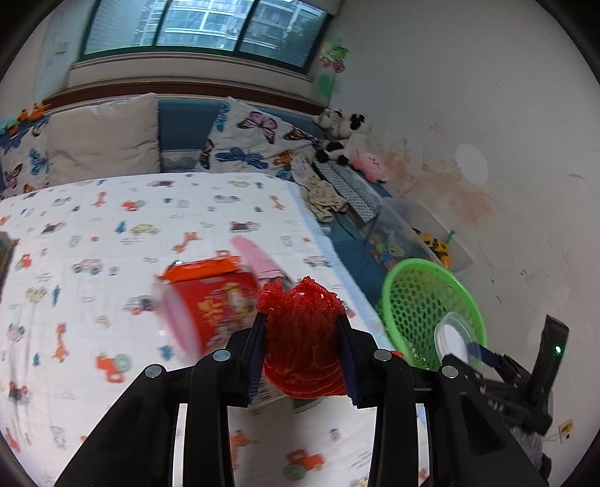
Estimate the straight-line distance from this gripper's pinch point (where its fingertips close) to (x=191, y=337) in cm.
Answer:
10.1

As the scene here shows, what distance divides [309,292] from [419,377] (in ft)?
0.231

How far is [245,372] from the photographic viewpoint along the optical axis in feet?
0.228

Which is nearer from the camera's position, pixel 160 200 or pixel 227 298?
pixel 227 298

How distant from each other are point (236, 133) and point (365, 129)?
0.706 metres

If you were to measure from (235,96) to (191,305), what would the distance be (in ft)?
4.652

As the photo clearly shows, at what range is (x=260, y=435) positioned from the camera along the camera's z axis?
176 mm

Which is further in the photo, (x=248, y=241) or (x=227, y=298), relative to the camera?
(x=248, y=241)

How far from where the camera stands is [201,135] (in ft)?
3.134

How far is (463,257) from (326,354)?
1013 mm

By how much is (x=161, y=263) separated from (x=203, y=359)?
26.1 cm

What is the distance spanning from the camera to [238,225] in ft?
1.273

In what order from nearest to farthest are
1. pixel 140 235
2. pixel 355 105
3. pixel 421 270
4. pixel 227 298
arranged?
pixel 227 298 → pixel 140 235 → pixel 421 270 → pixel 355 105

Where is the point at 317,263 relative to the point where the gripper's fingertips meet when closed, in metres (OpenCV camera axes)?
(0.031, -0.021, 0.256)

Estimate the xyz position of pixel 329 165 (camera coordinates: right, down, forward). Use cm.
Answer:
(17.4, -50.7, 123.2)

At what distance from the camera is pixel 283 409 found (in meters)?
0.205

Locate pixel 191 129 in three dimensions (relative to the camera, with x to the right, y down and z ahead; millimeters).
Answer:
(-522, -613, 915)

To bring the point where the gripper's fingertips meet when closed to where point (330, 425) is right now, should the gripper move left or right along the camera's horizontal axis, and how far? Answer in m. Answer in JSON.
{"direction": "right", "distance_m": 0.035}

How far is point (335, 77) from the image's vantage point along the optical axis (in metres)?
1.188

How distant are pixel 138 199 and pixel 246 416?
0.395 meters

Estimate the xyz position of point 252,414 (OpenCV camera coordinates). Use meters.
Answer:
(-0.047, 0.162, 0.191)

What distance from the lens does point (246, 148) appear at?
100.4cm

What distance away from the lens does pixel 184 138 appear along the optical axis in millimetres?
923

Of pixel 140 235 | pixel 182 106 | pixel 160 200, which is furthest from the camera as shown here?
pixel 182 106

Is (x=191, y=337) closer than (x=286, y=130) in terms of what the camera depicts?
Yes

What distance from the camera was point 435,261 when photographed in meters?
0.684

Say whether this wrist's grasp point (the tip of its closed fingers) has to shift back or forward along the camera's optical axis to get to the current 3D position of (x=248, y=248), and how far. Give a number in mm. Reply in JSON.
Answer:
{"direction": "forward", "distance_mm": 96}
